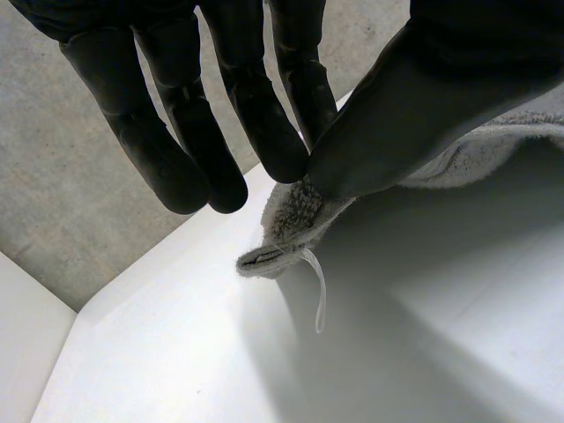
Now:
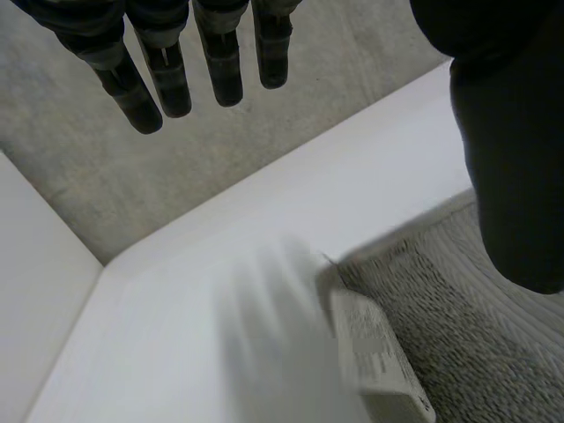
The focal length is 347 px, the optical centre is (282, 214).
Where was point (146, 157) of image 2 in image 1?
[104, 203]
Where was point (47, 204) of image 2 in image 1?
[12, 263]
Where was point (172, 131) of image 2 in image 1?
[125, 176]
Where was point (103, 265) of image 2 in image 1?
[76, 312]
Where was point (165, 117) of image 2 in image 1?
[116, 164]
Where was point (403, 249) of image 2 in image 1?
moved
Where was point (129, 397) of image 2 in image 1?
out of view
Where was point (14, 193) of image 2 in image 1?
out of view
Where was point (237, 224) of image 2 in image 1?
[192, 254]
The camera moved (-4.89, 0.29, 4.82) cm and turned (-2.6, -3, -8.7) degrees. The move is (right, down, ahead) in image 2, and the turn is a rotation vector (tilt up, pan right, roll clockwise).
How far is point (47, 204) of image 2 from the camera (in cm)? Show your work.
Match in image 1: (12, 263)
Lens distortion: small
Corrected for the turn = (12, 263) rotated by (2.6, 3, 8.7) degrees = (38, 207)
Disparity in x = 38 - 47 = -9 px, too small to triangulate
Estimated depth ≈ 54.0 cm
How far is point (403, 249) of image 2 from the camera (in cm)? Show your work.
Match in image 1: it moved, so can't triangulate
Estimated depth ≈ 24.6 cm
